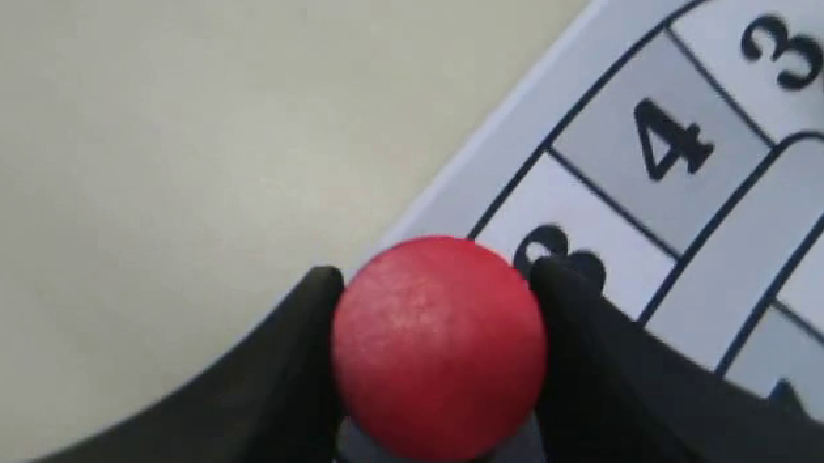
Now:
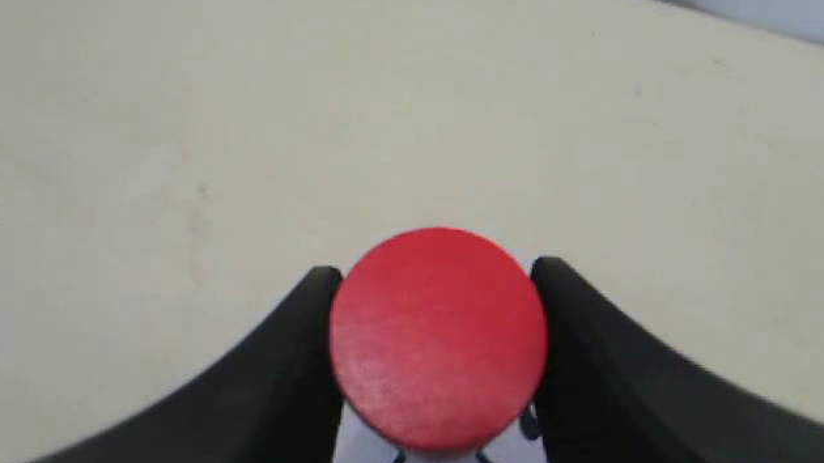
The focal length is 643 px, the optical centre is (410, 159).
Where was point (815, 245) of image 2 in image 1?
out of view
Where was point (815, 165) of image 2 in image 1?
out of view
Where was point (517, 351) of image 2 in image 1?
moved
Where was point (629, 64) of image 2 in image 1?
out of view
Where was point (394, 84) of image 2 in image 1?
out of view
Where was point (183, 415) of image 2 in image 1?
on the gripper
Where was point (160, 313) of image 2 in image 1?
out of view
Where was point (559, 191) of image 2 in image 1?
out of view
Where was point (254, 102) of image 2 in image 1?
out of view
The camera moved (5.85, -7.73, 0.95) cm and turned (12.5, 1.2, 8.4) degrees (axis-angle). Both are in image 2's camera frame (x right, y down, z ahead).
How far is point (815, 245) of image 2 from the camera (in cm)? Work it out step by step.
In image 1: out of view, so can't triangulate
Depth by eye ≈ 20.6 cm
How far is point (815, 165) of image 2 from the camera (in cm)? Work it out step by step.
In image 1: out of view, so can't triangulate
Depth by eye ≈ 22.1 cm
